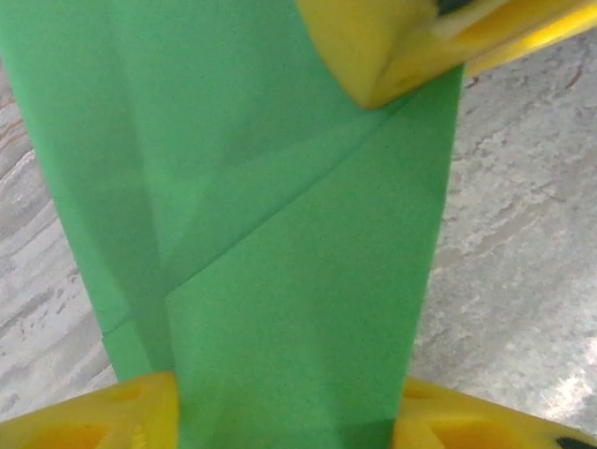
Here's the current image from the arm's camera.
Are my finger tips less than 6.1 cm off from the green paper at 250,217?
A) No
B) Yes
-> B)
